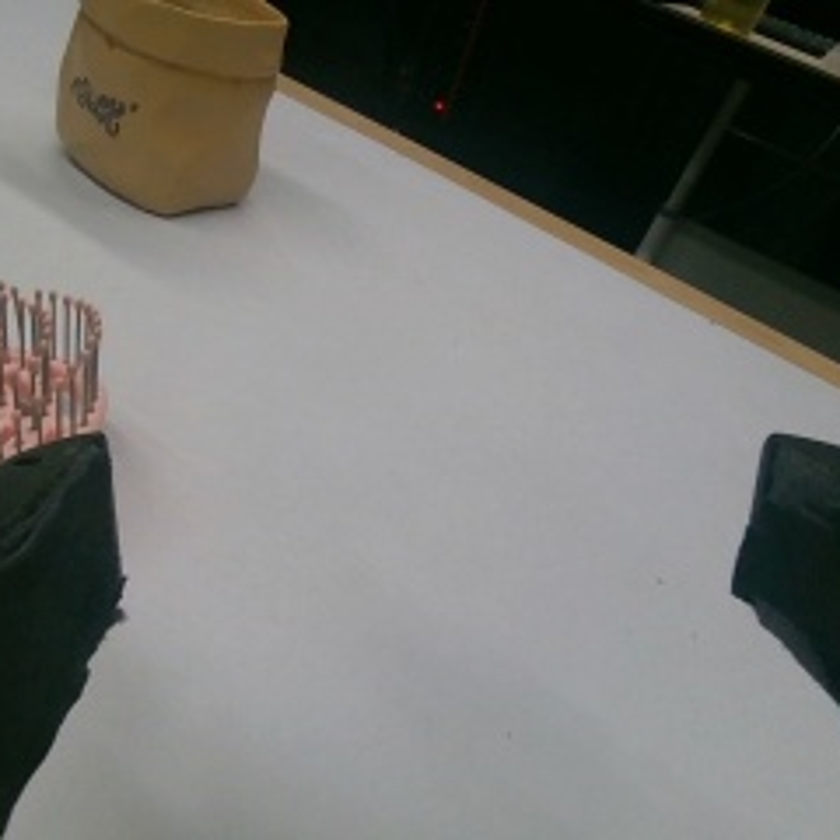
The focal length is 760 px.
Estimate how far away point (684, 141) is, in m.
1.520
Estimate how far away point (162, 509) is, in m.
0.185
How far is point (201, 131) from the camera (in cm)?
28.4
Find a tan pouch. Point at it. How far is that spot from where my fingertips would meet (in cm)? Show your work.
Where the fingertips would meet: pixel (425, 478), depth ≈ 11.2 cm
Tan pouch: pixel (169, 96), depth ≈ 27.3 cm
Ahead = object depth − fingertip depth = 27.3 − 11.2 = 16.1 cm
Right of the fingertips ≈ -7.9 cm
Down from the fingertips ≈ -12.6 cm
Straight-line distance = √(ahead² + right² + down²) = √(16.1² + (-7.9)² + (-12.6)²) = 21.9 cm
